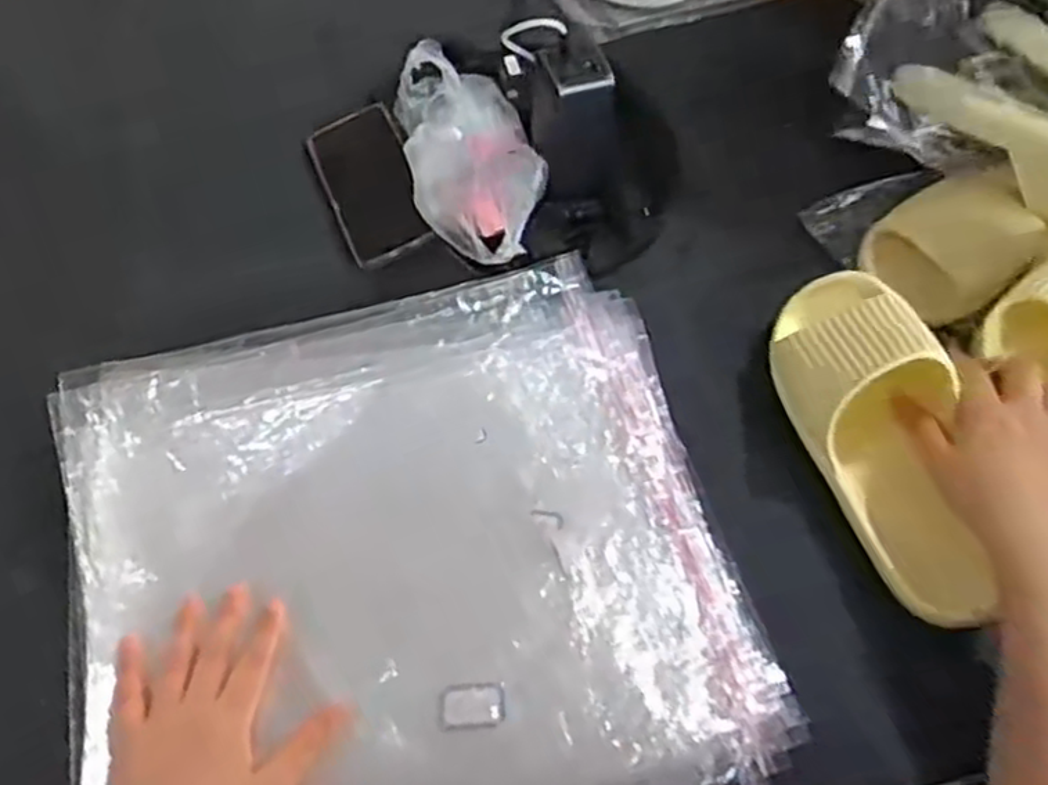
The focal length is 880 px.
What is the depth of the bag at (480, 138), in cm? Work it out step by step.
Edge pixels: (409, 50), (525, 254)
Physical span across the line of sight: about 18.7 cm
Span in the image = sqrt((525 - 409)^2 + (254 - 50)^2) = 235 px
Depth = focal length * physical span / span in the image = 880 * 18.7 / 235 = 70.0 cm
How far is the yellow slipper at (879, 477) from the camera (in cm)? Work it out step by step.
Edge pixels: (803, 287), (993, 618)
Physical span across the line of sight: about 25.3 cm
Span in the image = sqrt((993 - 803)^2 + (618 - 287)^2) = 382 px
Depth = focal length * physical span / span in the image = 880 * 25.3 / 382 = 58.3 cm
